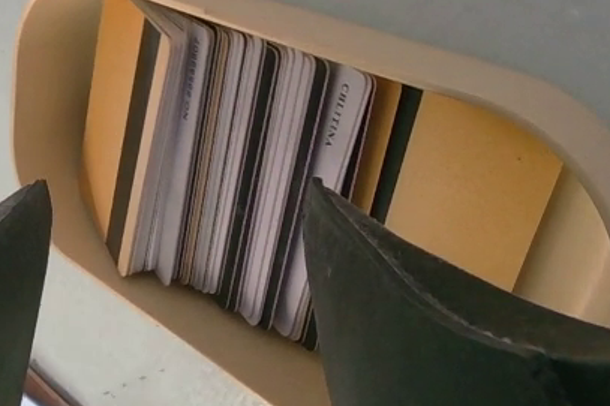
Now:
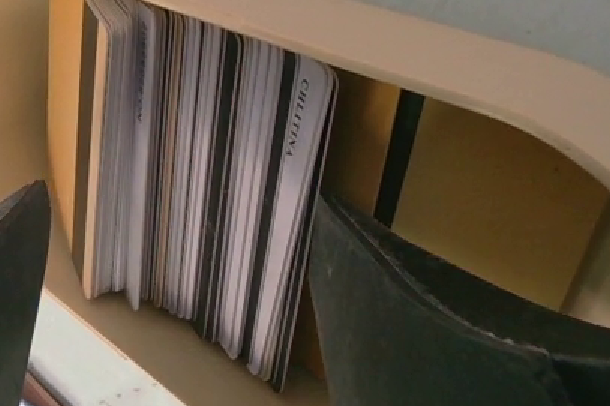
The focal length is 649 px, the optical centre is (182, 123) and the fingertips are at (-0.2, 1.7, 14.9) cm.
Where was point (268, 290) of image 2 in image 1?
[300, 261]
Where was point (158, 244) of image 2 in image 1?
[190, 228]
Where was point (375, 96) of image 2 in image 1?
[389, 98]
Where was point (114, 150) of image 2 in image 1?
[161, 145]
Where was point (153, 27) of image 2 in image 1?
[206, 41]
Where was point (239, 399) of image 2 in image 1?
[265, 360]
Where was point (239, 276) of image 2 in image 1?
[263, 255]
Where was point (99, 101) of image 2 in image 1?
[154, 101]
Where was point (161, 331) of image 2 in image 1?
[188, 305]
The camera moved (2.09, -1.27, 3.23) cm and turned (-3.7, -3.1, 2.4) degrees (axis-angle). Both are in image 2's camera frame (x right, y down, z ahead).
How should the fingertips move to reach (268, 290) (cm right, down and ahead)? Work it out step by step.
Match in image 1: (300, 261)
Lens distortion: small
With the camera's turn undone = (300, 261) rotated by (3.7, 3.1, -2.4) degrees = (340, 213)
Shift in y = 213 - 290 = -77 px
Pixels from centre = 213 - 123 = 90 px
Depth = (focal length * move down - pixels from centre * move ahead) / shift = (649 * (-1.27) - 90 * 3.23) / (-77) = (-824.23 - 290.7) / (-77) = -1114.93 / (-77) = 14.5 cm
Right of the camera = (x - centre x) * depth / focal length = (268 - 182) * 14.5 / 649 = 1.9 cm
Down from the camera = (y - centre y) * depth / focal length = (290 - 123) * 14.5 / 649 = 3.7 cm
Offset = (right, down, depth) - fingertips = (1.9, 3.7, 14.5) - (-0.2, 1.7, 14.9) = (2.1, 2.0, -0.4) cm
Between the fingers? maybe
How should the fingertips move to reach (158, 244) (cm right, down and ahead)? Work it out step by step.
Match in image 1: (190, 228)
Lens distortion: small
With the camera's turn undone = (190, 228) rotated by (3.7, 3.1, -2.4) degrees = (228, 184)
Shift in x = 228 - 158 = 70 px
Pixels from centre = 228 - 182 = 46 px
Depth = (focal length * move right - pixels from centre * move ahead) / shift = (649 * 2.09 - 46 * 3.23) / 70 = (1356.41 - 148.58) / 70 = 1207.83 / 70 = 17.3 cm
Right of the camera = (x - centre x) * depth / focal length = (158 - 182) * 17.3 / 649 = -0.6 cm
Down from the camera = (y - centre y) * depth / focal length = (244 - 123) * 17.3 / 649 = 3.2 cm
Offset = (right, down, depth) - fingertips = (-0.6, 3.2, 17.3) - (-0.2, 1.7, 14.9) = (-0.4, 1.5, 2.4) cm
Between the fingers? no
